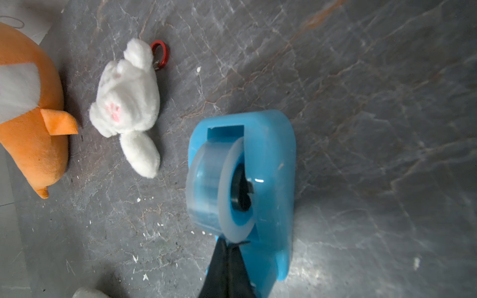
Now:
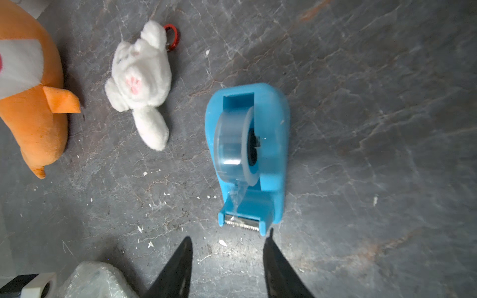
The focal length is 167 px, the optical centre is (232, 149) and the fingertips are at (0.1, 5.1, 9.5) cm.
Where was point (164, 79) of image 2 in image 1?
[150, 103]
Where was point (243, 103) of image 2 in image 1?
[236, 131]
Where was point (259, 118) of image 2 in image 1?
[251, 154]
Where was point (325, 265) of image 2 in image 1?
out of view
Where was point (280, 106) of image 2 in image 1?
[277, 142]
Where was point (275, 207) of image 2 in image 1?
[278, 264]
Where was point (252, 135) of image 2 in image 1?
[242, 174]
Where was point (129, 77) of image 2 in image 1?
[108, 103]
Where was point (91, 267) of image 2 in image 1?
[86, 296]
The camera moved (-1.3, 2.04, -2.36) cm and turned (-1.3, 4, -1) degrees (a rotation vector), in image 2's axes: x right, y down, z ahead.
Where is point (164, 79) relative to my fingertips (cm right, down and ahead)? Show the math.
Same point in image 1: (150, 103)
Lens distortion: small
Corrected for the turn = (150, 103) rotated by (1.3, -4, 1) degrees = (135, 95)
Disparity in x = 135 - 164 = -29 px
Pixels from centre = 135 - 232 = -97 px
Depth = (focal length · move right - pixels from centre · move ahead) / disparity = (167 · (-1.3) - (-97) · (-2.36)) / (-29) = (-217.1 - 228.92) / (-29) = -446.02 / (-29) = 15.4 cm
Right of the camera ≈ -6.2 cm
Down from the camera ≈ -6.0 cm
Offset = (right, down, depth) - fingertips = (-6.2, -6.0, 15.4) - (0.1, 5.1, 9.5) = (-6.3, -11.1, 5.9) cm
Between the fingers? no
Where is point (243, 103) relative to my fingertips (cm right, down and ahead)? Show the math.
Same point in image 1: (236, 131)
Lens distortion: small, but non-square pixels can throw off triangulation
Depth ≈ 11.3 cm
Right of the camera ≈ 0.8 cm
Down from the camera ≈ -2.9 cm
Offset = (right, down, depth) - fingertips = (0.8, -2.9, 11.3) - (0.1, 5.1, 9.5) = (0.7, -8.0, 1.8) cm
Between the fingers? no
